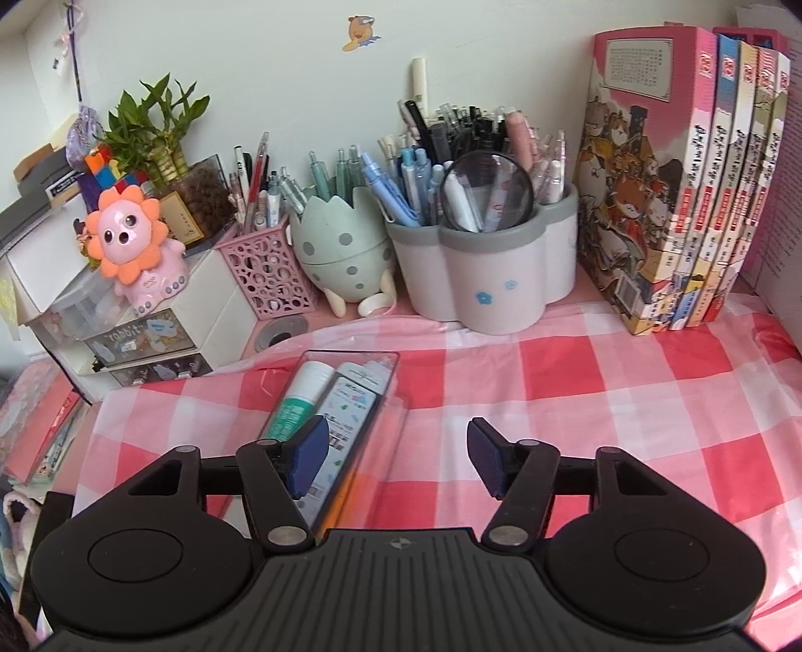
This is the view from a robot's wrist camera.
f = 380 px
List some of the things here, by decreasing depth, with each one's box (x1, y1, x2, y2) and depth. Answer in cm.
1. pink plastic basket: [215, 217, 318, 320], 34.1 cm
2. white drawer organizer: [31, 250, 257, 402], 30.7 cm
3. green potted plant: [104, 74, 233, 244], 25.0 cm
4. white grey pen holder: [387, 186, 578, 335], 24.5 cm
5. blue pen: [361, 153, 420, 227], 23.9 cm
6. magnifying glass: [441, 150, 534, 233], 23.6 cm
7. pink orange lion toy: [86, 186, 188, 316], 22.9 cm
8. blue pen: [414, 148, 432, 224], 22.9 cm
9. clear plastic box: [259, 350, 406, 536], 20.9 cm
10. book: [576, 26, 717, 334], 19.6 cm

